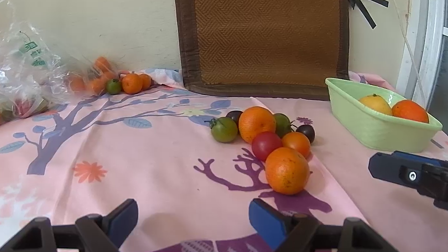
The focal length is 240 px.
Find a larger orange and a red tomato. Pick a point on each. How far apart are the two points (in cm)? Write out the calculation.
Larger orange: at (256, 124), depth ~ 23.7 cm
Red tomato: at (266, 145), depth ~ 21.7 cm
Offset in the image plane ~ 2.2 cm
Depth offset = 23.7 - 21.7 = 2.0 cm
Straight-line distance = sqrt(offset in the image plane**2 + depth offset**2) = sqrt(2.2**2 + 2.0**2) = 3.0 cm
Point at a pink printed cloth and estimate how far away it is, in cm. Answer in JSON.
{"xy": [133, 157], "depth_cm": 22.8}
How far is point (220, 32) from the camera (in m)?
0.433
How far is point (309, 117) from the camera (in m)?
0.328
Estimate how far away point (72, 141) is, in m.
0.248
